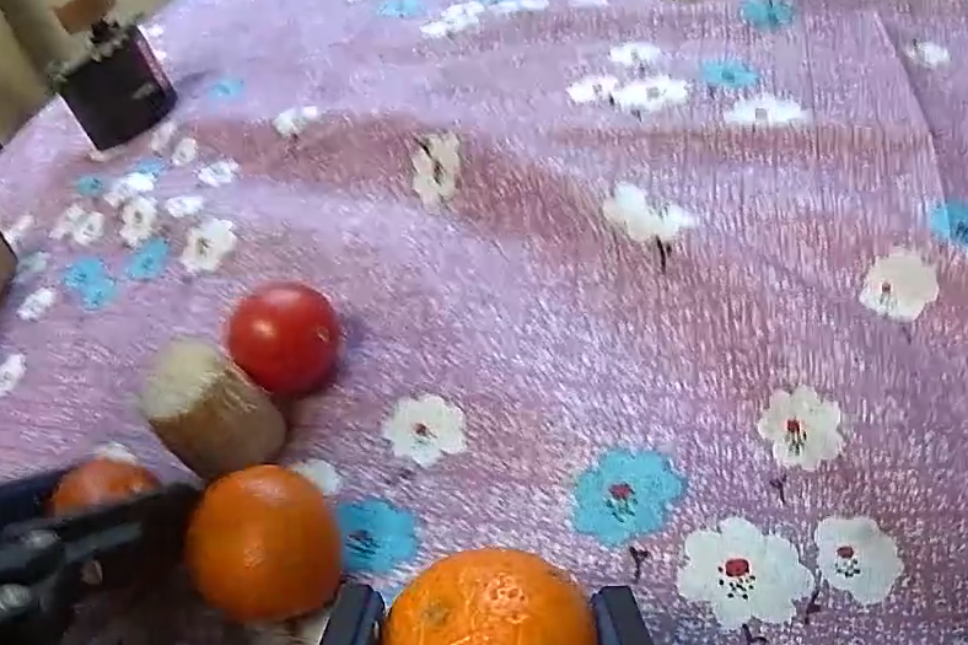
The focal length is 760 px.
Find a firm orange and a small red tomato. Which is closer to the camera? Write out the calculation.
Firm orange: pixel (491, 639), depth ≈ 10.2 cm
Small red tomato: pixel (279, 328), depth ≈ 19.0 cm
Comparison: 10.2 < 19.0
Answer: firm orange
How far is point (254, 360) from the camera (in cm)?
19.1
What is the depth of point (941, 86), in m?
0.21
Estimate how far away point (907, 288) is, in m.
0.16
